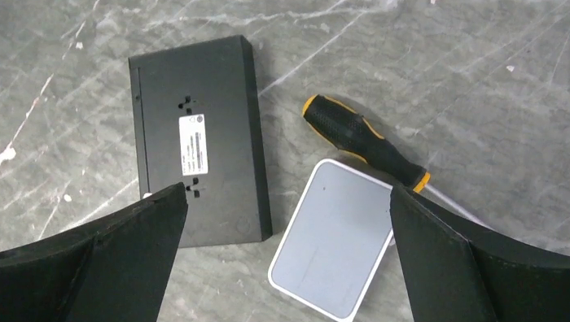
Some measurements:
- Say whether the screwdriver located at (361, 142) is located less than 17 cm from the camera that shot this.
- no
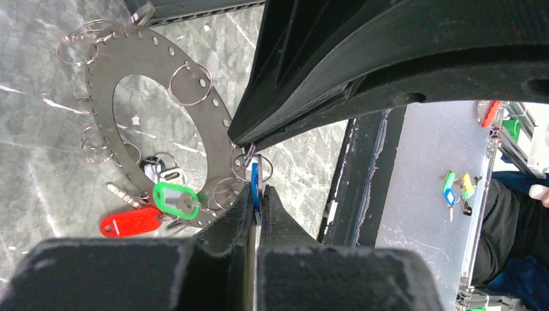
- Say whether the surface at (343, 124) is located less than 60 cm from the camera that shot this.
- yes
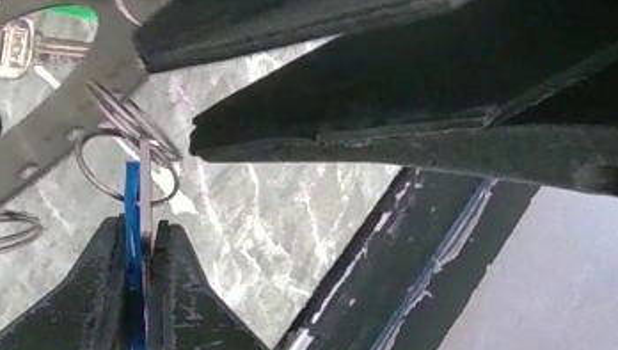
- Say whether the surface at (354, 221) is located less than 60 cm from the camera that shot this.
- yes
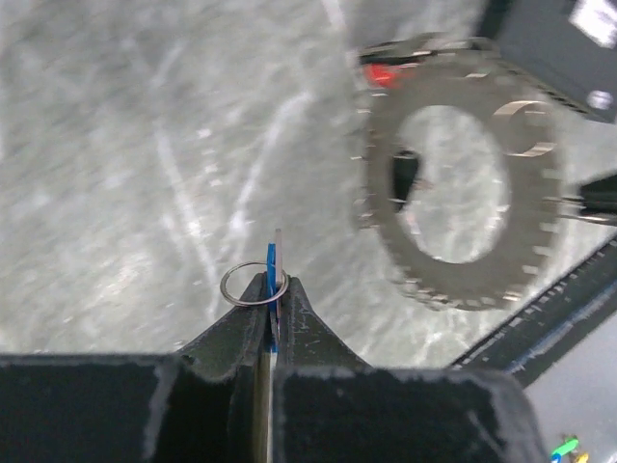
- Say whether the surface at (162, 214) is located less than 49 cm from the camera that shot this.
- yes
